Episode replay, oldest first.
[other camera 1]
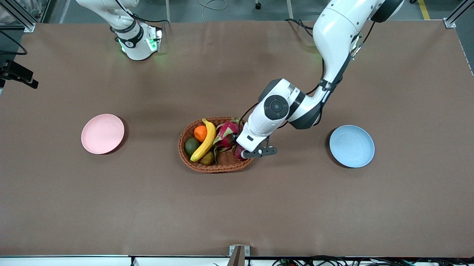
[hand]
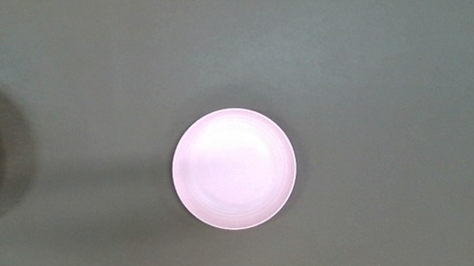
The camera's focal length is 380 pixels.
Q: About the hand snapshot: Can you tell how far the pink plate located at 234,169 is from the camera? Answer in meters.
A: 0.611
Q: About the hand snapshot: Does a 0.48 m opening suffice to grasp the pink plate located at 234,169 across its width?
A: yes
